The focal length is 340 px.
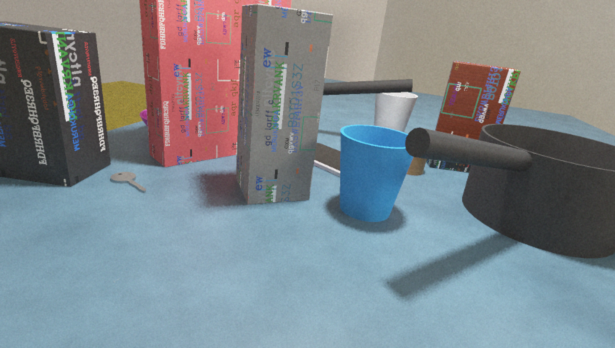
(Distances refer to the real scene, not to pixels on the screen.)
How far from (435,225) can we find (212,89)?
319mm

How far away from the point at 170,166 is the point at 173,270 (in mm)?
210

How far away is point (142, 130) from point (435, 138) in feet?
1.580

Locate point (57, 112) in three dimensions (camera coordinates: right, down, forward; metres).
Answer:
(-0.242, -0.059, 0.333)

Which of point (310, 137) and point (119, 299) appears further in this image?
point (310, 137)

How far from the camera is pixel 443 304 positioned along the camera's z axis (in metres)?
0.263

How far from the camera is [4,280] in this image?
0.775 ft

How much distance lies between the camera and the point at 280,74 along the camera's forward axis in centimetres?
32.8

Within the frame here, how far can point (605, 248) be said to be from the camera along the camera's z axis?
0.348 metres

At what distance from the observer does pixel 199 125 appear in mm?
449

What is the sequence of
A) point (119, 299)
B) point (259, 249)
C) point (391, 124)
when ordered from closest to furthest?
point (119, 299) < point (259, 249) < point (391, 124)

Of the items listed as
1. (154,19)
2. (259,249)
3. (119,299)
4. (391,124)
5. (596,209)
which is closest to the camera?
(119,299)

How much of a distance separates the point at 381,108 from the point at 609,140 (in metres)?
0.732

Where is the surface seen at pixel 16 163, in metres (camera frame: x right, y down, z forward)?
(-0.304, -0.011, 0.359)

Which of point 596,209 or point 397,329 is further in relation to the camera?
point 596,209

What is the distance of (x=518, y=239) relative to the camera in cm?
36.5

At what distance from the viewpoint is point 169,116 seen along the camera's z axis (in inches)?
16.46

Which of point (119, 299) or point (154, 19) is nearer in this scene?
point (119, 299)

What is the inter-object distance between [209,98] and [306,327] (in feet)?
1.056

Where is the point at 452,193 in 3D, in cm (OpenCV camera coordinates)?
(19.6, 2.7, 46.4)

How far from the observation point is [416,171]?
510 mm

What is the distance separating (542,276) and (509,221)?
7.0 cm

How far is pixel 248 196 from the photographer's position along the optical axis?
36.8cm
